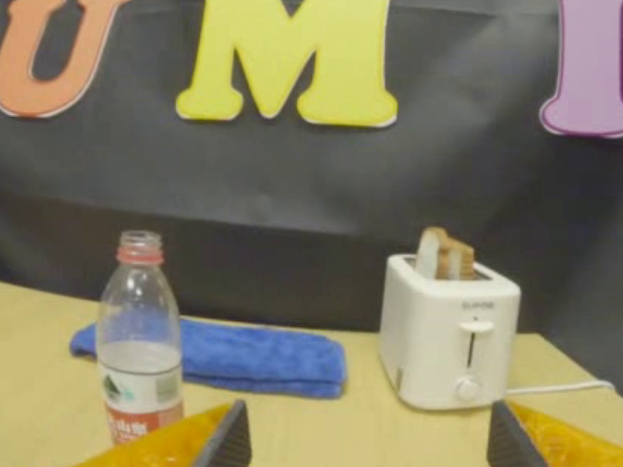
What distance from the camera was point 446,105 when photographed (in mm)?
660

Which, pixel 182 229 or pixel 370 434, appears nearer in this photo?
pixel 370 434

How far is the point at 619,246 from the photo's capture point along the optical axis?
0.626m

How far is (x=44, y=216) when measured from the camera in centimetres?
84.1

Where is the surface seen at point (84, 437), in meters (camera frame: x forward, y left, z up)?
(0.395, 0.225, -0.225)

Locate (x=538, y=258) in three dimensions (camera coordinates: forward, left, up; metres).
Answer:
(0.676, -0.341, -0.048)

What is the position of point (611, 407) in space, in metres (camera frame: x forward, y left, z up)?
(0.472, -0.351, -0.250)

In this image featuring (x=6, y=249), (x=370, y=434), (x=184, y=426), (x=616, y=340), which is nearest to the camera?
(x=184, y=426)

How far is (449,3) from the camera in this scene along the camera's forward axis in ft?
2.108

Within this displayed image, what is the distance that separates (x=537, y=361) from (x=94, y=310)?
2.340 feet

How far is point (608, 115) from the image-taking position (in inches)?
22.57

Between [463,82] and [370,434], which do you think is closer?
[370,434]

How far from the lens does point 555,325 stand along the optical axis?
2.285 ft

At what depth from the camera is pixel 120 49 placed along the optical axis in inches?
31.42

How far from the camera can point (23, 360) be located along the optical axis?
0.537m

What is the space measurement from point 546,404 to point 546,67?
0.521 meters

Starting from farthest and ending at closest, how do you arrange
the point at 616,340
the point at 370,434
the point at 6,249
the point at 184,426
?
the point at 6,249, the point at 616,340, the point at 370,434, the point at 184,426

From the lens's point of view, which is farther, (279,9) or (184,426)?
(279,9)

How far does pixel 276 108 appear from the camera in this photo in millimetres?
730

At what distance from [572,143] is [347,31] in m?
0.393

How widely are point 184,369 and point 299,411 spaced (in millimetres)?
152

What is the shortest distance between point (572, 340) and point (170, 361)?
0.632 meters

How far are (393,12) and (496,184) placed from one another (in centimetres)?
33.9
